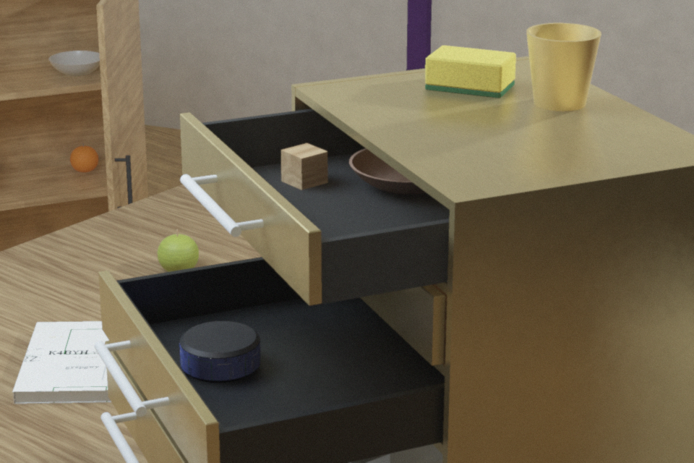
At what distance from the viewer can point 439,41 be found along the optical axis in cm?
472.9

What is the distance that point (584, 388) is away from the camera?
153.5 cm

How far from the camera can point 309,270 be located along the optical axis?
1.380m

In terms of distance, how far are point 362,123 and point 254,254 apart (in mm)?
828

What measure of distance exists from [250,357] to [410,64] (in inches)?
127.78

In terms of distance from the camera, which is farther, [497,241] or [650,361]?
[650,361]

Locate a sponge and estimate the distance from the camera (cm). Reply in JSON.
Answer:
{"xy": [470, 71], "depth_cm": 169.8}

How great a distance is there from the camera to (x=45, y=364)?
202.0cm

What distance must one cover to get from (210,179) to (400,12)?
3229mm

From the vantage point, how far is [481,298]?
1.447 metres

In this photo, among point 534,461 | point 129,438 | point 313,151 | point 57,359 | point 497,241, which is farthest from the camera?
point 57,359

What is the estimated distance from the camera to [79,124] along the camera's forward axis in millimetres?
3974

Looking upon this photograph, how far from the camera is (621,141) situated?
61.46 inches

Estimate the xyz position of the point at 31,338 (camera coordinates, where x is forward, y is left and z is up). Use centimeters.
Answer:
(209.6, 42.7, -14.4)

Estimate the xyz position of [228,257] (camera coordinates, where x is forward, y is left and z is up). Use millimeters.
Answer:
(2402, 183, -40)

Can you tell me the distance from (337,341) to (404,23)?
314.3 centimetres

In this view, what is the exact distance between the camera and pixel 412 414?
4.866 ft

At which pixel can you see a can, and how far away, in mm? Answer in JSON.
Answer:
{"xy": [220, 351], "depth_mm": 1606}

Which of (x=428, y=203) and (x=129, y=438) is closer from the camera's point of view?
(x=428, y=203)
